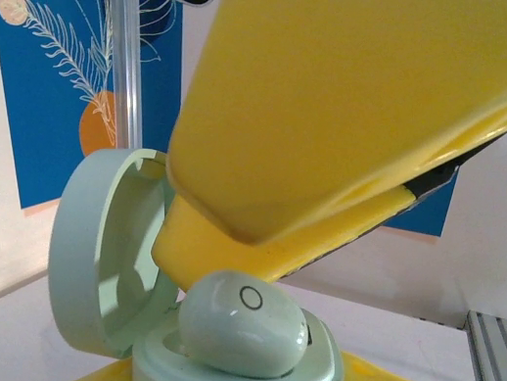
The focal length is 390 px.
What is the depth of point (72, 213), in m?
0.087
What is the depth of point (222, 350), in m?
0.067
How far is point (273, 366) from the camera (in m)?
0.069
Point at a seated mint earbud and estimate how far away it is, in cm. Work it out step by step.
Pixel: (241, 327)
Edges: (182, 301), (305, 351)
Span in the image = sqrt((305 - 182)^2 + (351 - 301)^2) = 133 px
Physical span ≈ 2.5 cm
Depth = focal length * physical span / span in the image = 390 * 2.5 / 133 = 7.3 cm
